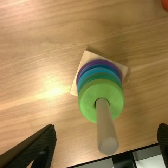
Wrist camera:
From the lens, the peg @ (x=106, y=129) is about 0.10 m away.
